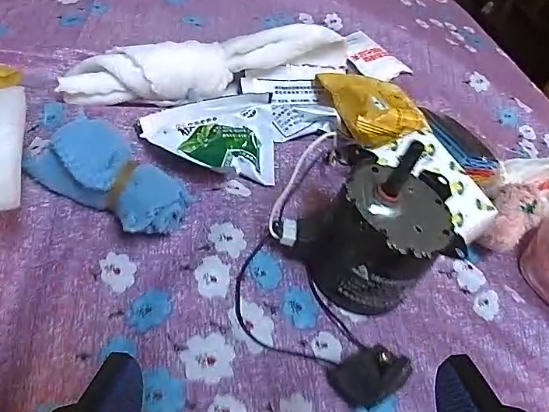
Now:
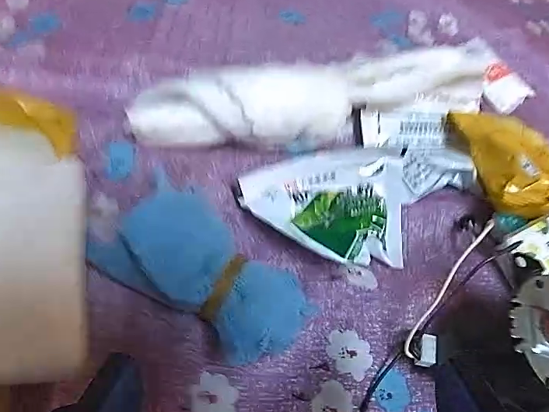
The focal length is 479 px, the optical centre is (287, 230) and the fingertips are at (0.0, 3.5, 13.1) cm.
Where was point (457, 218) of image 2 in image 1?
[325, 154]
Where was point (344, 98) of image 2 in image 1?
[225, 65]
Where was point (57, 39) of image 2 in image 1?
[4, 40]
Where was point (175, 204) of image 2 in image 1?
[90, 125]
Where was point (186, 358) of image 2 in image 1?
[96, 240]
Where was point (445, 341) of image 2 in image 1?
[306, 227]
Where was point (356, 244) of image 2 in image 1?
[228, 158]
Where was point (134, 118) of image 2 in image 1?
[63, 82]
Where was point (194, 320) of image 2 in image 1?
[104, 214]
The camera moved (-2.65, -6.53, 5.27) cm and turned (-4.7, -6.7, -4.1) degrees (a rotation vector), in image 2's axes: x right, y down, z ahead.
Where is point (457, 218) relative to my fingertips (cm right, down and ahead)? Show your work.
Match in image 1: (325, 154)
Lens distortion: small
With the camera's turn undone = (325, 154) rotated by (4.7, 6.7, 4.1) degrees = (390, 116)
Shift in y = 116 - 218 = -102 px
Pixels from centre = 116 - 230 = -114 px
Depth = (focal length · move down - pixels from centre · move ahead) / shift = (479 · (-6.53) - (-114) · 5.27) / (-102) = (-3127.87 - (-600.78)) / (-102) = -2527.09 / (-102) = 24.8 cm
Right of the camera ≈ 9.2 cm
Down from the camera ≈ -0.6 cm
From the fingertips = (right, down, depth) - fingertips = (9.2, -0.6, 24.8) - (0.0, 3.5, 13.1) = (9.2, -4.1, 11.7) cm
Is that point where the fingertips would close? no
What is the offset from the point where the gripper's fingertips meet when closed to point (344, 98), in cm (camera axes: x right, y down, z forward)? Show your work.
Match in image 1: (225, 65)
Lens distortion: too large to triangulate
Depth ≈ 22.6 cm
Right of the camera ≈ 2.7 cm
Down from the camera ≈ -6.4 cm
From the fingertips = (right, down, depth) - fingertips = (2.7, -6.4, 22.6) - (0.0, 3.5, 13.1) = (2.7, -9.9, 9.5) cm
Is that point where the fingertips would close? no
